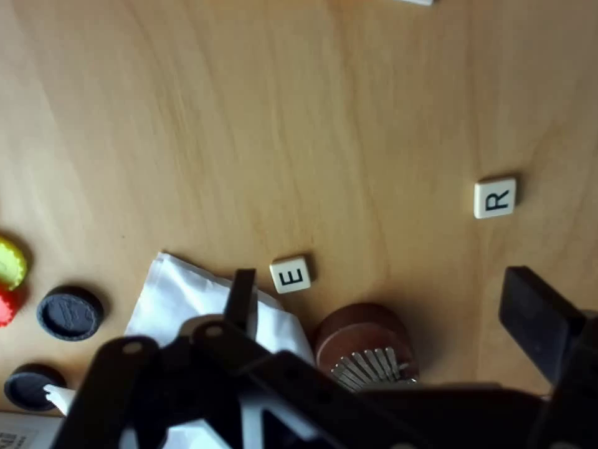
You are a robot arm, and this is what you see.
In this photo, of point <121, 415> and point <126, 68>, the more distant one is point <126, 68>.
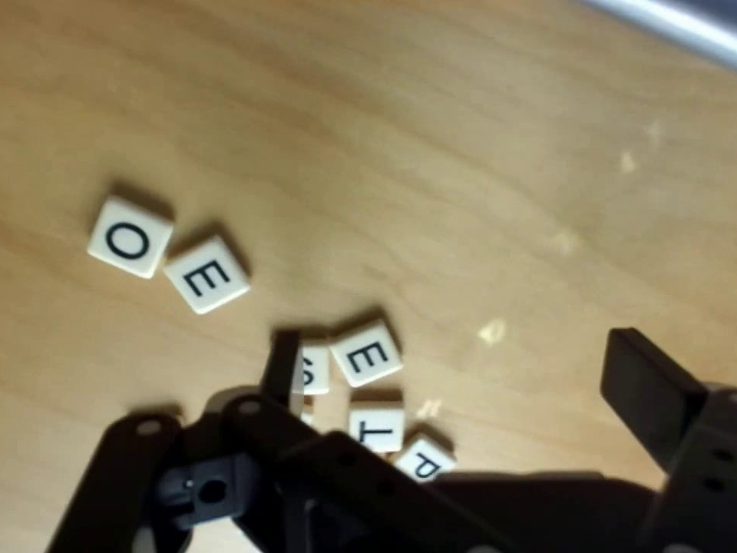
In this photo, of point <408, 385> and point <95, 223>, the more distant one is point <408, 385>.
